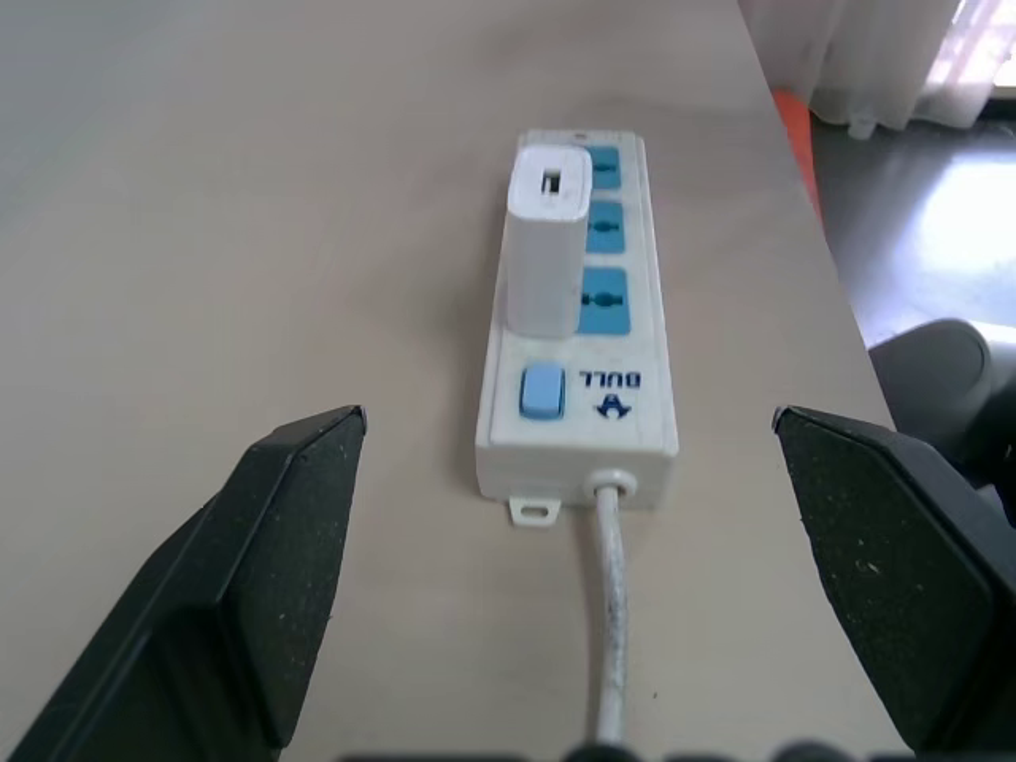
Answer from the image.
The spot occupied by the power strip seen at (577, 419) is where the blue switch seen at (542, 404) needs to end up; what move in the camera's left/right, up/down and forward/back directions gets it there? In inches, please. 0.4 inches right, 0.2 inches down and 0.0 inches forward
Looking at this image, is the blue switch narrow enough for a gripper whose fingers open to 0.99 inches? yes
